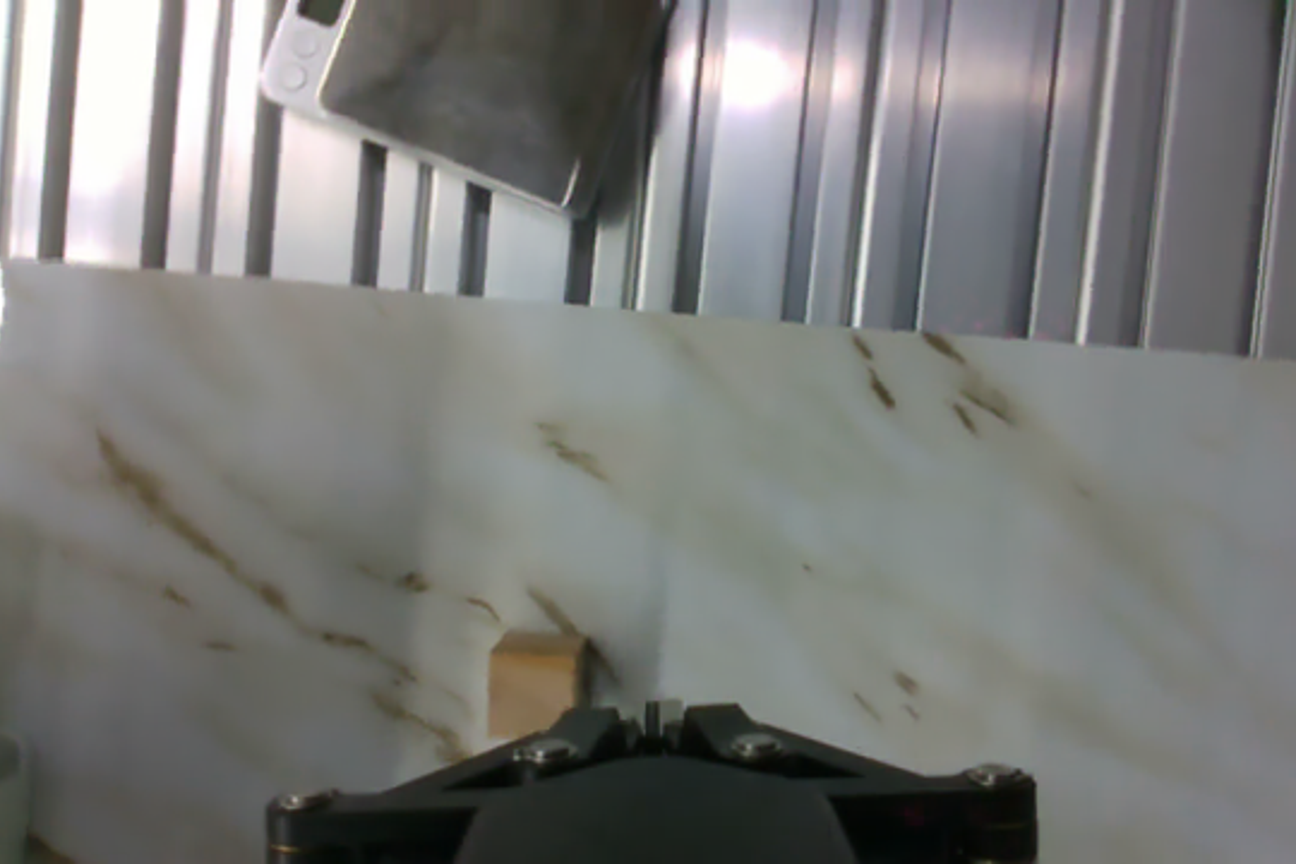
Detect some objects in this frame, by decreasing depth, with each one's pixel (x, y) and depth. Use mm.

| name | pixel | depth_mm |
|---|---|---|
| digital kitchen scale | [529, 99] | 385 |
| wooden block | [534, 678] | 374 |

